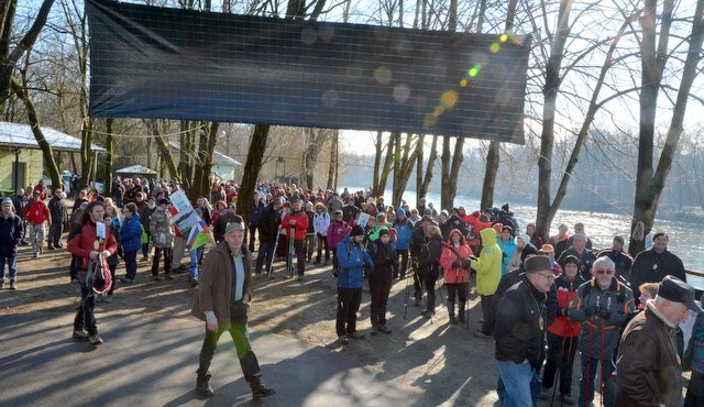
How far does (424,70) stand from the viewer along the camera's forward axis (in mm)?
7465

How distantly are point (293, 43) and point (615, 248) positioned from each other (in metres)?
6.48

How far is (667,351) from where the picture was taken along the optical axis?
3902mm

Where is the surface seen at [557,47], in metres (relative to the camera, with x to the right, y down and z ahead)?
(4.36, -3.31, 11.54)

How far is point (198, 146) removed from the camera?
1959 cm

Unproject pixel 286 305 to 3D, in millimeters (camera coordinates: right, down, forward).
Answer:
(-1197, 1861, 9938)

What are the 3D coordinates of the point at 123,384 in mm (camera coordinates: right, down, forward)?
(-2444, 1938, 5816)

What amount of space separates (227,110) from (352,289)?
10.3ft

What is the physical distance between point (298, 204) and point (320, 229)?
220 cm

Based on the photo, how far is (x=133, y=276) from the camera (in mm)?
10820

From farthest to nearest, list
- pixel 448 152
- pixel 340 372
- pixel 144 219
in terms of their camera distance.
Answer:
pixel 448 152 → pixel 144 219 → pixel 340 372

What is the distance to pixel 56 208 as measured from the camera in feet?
47.0

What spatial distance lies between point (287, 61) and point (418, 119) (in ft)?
6.38

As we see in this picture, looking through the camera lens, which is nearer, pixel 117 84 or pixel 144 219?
pixel 117 84

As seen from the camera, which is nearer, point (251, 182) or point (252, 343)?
point (252, 343)

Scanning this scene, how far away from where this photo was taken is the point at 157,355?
6762 millimetres

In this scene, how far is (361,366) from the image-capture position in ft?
23.2

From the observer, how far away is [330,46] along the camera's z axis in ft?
24.1

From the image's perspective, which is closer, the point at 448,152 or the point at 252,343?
the point at 252,343

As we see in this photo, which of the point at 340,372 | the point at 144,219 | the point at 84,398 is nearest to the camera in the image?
the point at 84,398

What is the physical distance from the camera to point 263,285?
37.6ft

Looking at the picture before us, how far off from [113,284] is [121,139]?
117 feet

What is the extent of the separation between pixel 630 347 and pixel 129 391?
476 cm
